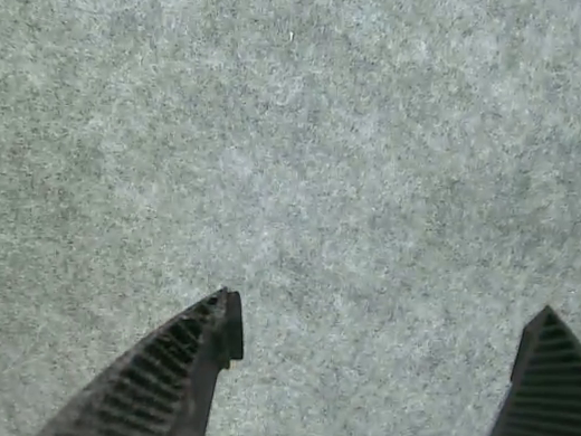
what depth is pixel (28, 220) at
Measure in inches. 8.8 inches
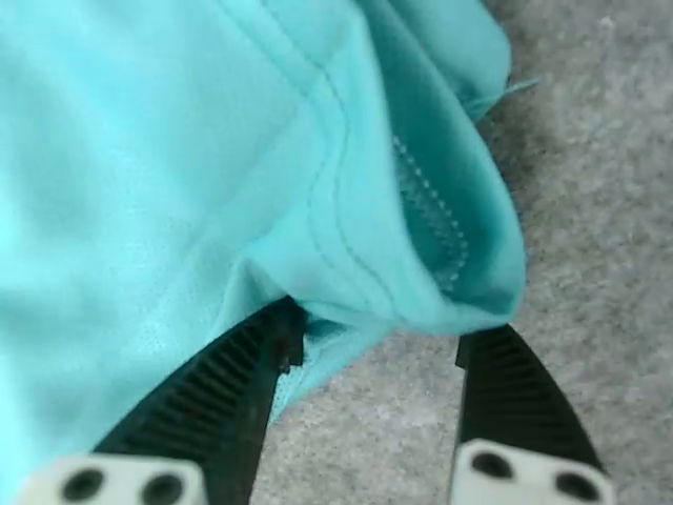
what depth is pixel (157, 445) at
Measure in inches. 3.3 inches
